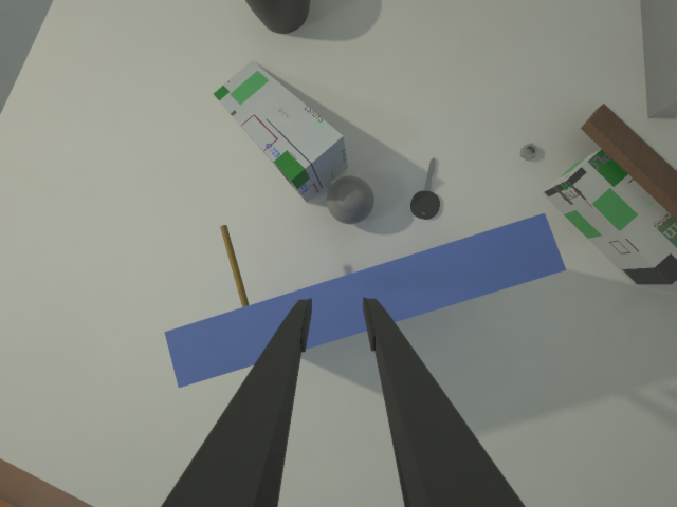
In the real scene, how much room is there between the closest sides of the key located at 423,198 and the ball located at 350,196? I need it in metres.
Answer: 0.037
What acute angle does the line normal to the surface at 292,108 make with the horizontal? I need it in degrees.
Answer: 64
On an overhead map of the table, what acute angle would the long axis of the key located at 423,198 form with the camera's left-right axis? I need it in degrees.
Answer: 70
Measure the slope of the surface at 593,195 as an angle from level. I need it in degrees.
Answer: 0
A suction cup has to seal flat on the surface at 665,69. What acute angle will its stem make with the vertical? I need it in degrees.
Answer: 90
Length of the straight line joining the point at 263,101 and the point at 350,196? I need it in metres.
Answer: 0.123
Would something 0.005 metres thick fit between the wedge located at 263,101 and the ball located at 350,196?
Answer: yes
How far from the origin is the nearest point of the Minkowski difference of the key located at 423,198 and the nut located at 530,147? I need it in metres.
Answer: 0.078
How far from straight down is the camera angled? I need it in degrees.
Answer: 6
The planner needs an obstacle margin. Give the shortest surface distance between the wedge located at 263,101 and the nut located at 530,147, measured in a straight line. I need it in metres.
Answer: 0.161
